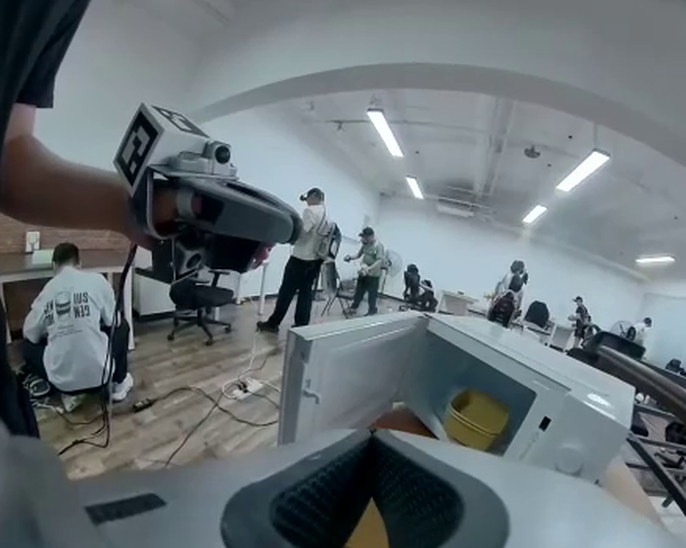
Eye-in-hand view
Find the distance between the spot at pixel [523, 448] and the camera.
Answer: It's about 24.3 cm away.
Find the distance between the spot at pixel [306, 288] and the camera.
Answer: It's about 289.8 cm away.
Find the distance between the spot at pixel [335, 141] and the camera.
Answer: It's about 439.3 cm away.
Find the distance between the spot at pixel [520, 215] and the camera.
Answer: It's about 494.9 cm away.
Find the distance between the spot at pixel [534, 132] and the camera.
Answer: It's about 254.9 cm away.
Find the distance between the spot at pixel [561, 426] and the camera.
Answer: It's about 19.6 cm away.
